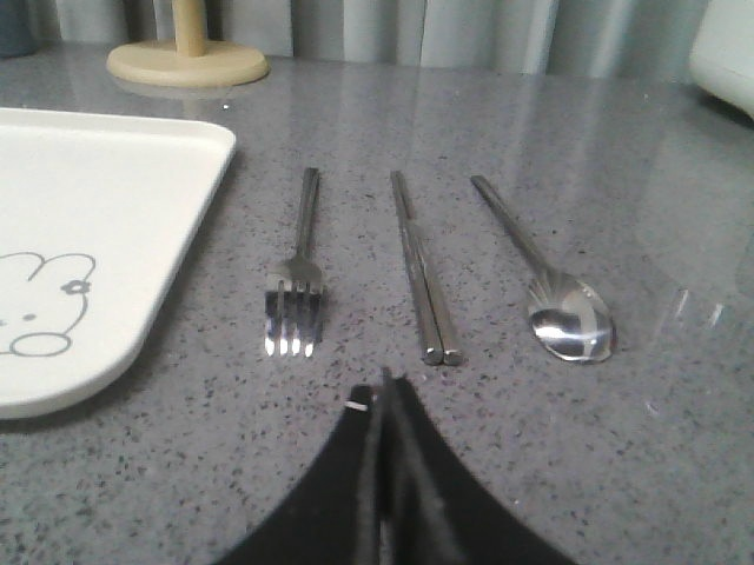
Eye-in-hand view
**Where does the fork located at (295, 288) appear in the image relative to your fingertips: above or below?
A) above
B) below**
A

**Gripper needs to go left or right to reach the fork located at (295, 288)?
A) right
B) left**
B

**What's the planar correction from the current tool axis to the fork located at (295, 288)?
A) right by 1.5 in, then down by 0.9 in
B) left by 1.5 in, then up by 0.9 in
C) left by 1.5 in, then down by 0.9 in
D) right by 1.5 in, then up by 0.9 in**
C

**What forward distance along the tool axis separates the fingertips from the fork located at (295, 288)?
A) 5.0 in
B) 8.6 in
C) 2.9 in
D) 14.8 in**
A

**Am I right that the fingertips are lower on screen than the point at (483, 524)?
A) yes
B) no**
B

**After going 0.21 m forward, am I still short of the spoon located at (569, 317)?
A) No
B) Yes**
A

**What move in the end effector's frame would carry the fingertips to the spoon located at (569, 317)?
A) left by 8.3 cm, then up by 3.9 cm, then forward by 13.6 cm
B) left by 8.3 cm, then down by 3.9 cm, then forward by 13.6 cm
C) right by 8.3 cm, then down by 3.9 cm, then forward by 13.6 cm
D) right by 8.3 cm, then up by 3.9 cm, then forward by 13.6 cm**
C

